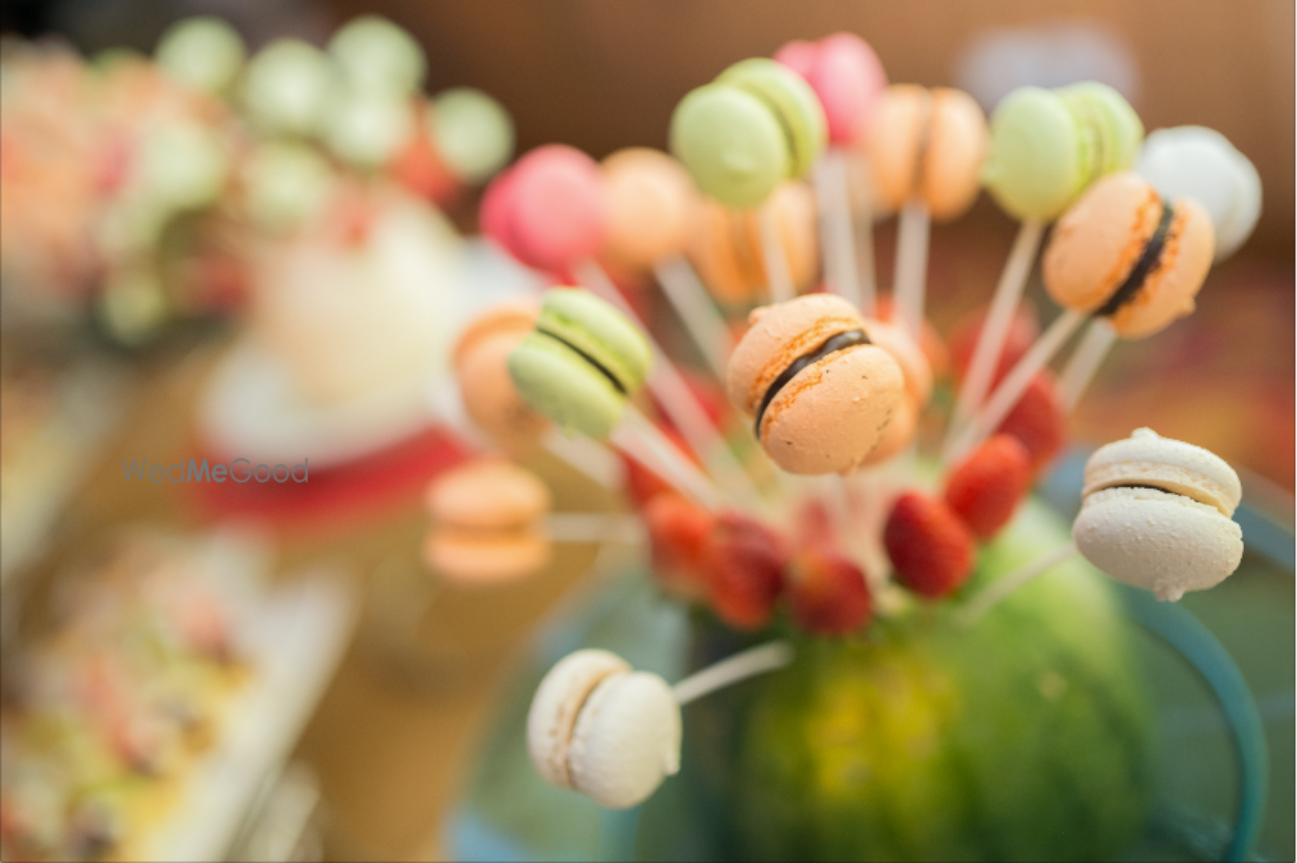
<question>Say which is nearer to the lens: the macaron shell at column 1157, row 541 or the macaron on a stick at column 1042, row 191.</question>
<answer>The macaron shell sits closer.</answer>
<question>In three-dimensional space, how far apart are the green macaron at column 748, row 131 and the macaron shell at column 1157, row 541? (Unit: cm) A rough figure will do.</question>
<answer>It comes to 15 cm.</answer>
<question>How far away from the viewer does the pink macaron at column 547, row 209 sit? (Unit: cm) A rough figure will do.</question>
<answer>Close to 36 cm.</answer>
<question>Based on this photo, what's the distance between the macaron on a stick at column 1042, row 191 and the macaron at column 815, row 384? (Unit: cm) A rough figure will do.</question>
<answer>approx 10 cm</answer>
<question>Between the pink macaron at column 547, row 209 and the point at column 787, row 408, what's the distance? (Unit: cm) A rough figure will do.</question>
<answer>~13 cm</answer>
<question>Say whether the macaron at column 815, row 384 is located less than 60 cm from the camera that shot this.</question>
<answer>yes</answer>
